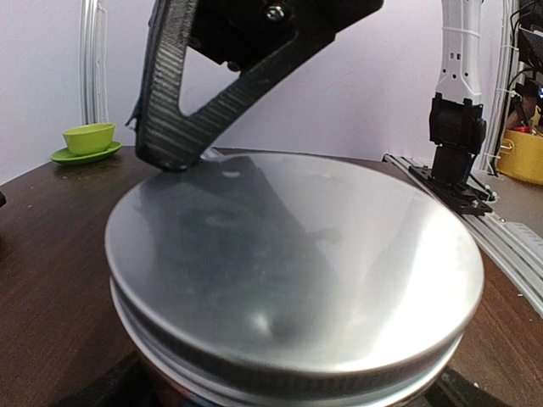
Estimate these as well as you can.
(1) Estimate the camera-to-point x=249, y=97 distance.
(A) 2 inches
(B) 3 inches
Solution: B
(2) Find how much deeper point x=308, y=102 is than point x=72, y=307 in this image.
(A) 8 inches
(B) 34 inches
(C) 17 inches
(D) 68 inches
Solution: C
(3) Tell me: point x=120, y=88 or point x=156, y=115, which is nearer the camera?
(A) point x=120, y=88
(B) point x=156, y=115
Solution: B
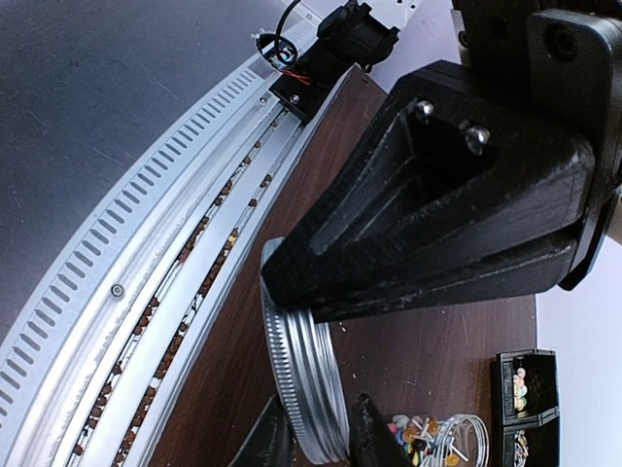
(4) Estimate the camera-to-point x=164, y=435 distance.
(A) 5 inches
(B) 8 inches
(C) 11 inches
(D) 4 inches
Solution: B
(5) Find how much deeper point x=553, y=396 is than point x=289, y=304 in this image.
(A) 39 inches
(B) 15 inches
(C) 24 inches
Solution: B
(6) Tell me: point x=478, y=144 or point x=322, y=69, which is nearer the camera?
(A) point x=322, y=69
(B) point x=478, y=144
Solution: B
